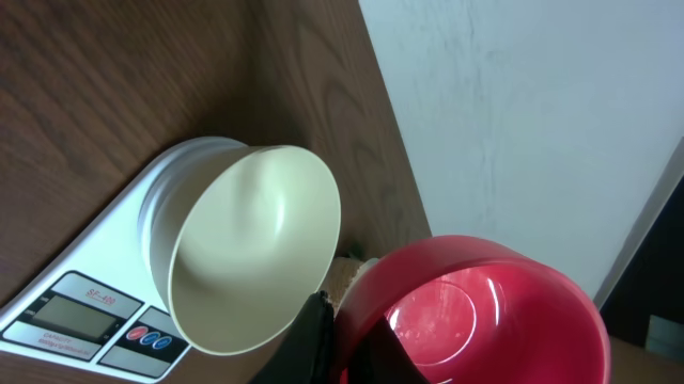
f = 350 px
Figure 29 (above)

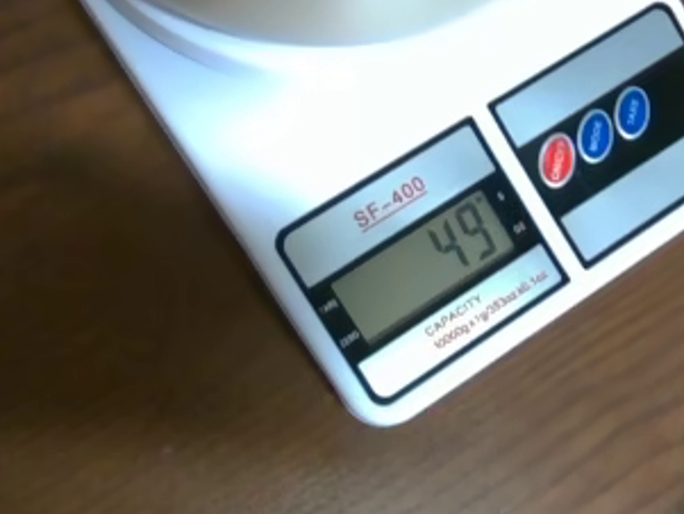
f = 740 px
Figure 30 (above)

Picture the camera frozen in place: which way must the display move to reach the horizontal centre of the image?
Left
